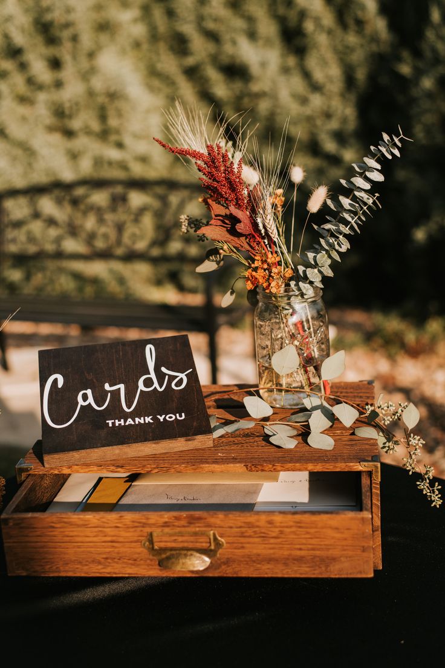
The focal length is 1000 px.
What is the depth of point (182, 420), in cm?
124.1
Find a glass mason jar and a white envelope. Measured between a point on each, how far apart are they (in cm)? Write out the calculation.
Glass mason jar: at (295, 331), depth ≈ 131.1 cm
White envelope: at (286, 489), depth ≈ 122.9 cm
Offset in the image plane ≈ 19.5 cm
Depth offset = 131.1 - 122.9 = 8.2 cm
Total distance = sqrt(offset in the image plane^2 + depth offset^2) = sqrt(19.5^2 + 8.2^2) = 21.2 cm
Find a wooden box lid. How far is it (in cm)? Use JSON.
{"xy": [243, 445], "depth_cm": 124.8}
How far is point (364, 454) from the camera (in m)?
1.19
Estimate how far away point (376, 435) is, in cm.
123.7
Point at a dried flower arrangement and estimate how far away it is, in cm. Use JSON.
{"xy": [263, 203], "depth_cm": 124.4}
